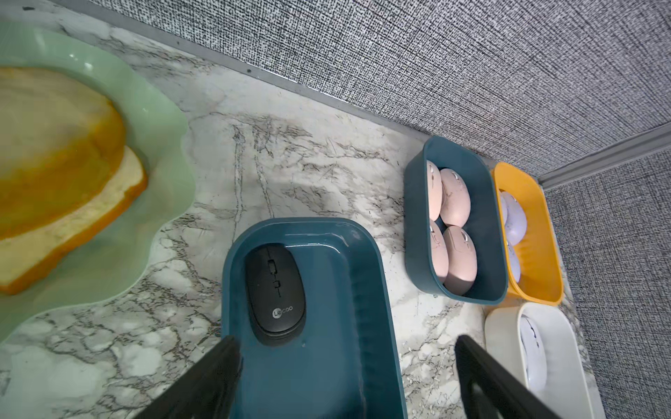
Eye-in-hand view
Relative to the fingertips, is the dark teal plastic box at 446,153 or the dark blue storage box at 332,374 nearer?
Of the dark teal plastic box at 446,153 and the dark blue storage box at 332,374, the one with less distance to the fingertips is the dark blue storage box.

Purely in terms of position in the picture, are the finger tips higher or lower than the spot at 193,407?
In the picture, the finger tips appear higher than the spot at 193,407.

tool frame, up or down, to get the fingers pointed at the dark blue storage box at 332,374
For pointing at the dark blue storage box at 332,374, the required vertical shift in the end effector's frame is down.

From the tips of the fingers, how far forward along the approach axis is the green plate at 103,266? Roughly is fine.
In the pointing direction, the distance still to close between the jaws and the green plate at 103,266 is 0.09 m.

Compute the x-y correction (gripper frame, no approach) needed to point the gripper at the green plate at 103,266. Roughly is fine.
The sideways and vertical offset from the gripper's axis to the green plate at 103,266 is 0.19 m left and 0.03 m down.

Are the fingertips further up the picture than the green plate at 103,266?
No.

